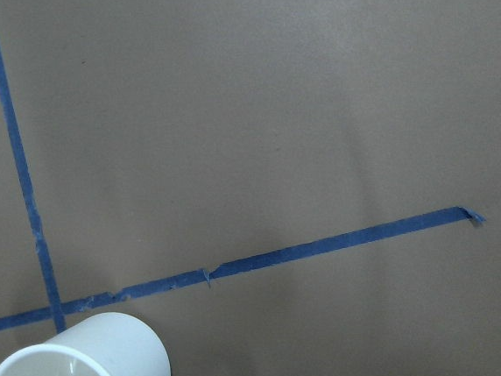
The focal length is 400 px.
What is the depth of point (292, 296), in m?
0.289
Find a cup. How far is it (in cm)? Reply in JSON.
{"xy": [110, 354], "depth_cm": 24.2}
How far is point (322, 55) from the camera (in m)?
0.290
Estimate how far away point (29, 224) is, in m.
0.328
